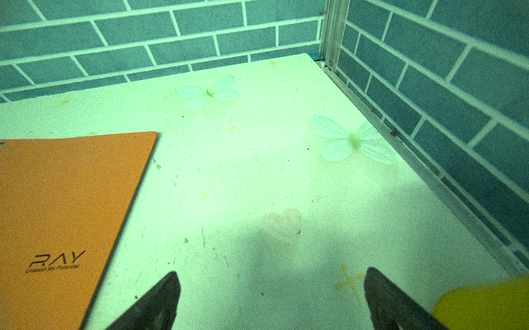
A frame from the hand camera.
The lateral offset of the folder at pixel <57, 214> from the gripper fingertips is 8.4 in left.
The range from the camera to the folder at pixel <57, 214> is 7.4 in.
